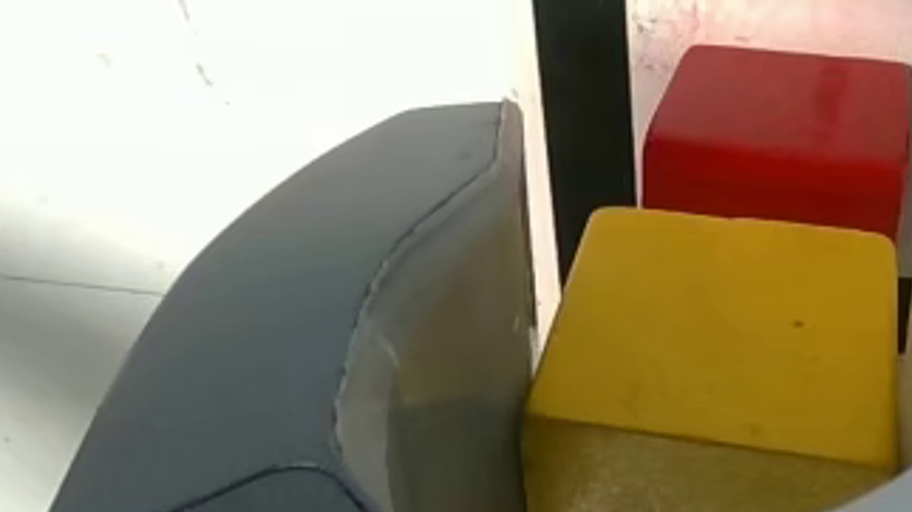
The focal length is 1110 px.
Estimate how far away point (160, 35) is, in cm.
24.0
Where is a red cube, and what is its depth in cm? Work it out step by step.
Pixel: (760, 131)
Edge pixels: (653, 119), (906, 152)
Apparent size = √((906 - 653)² + (152 - 119)²) = 255 px
Real size ≈ 3.8 cm
Distance from the camera = focal length × real size / apparent size = 1110 × 3.8 / 255 = 16.5 cm
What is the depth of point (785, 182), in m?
0.168
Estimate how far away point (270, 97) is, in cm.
24.0
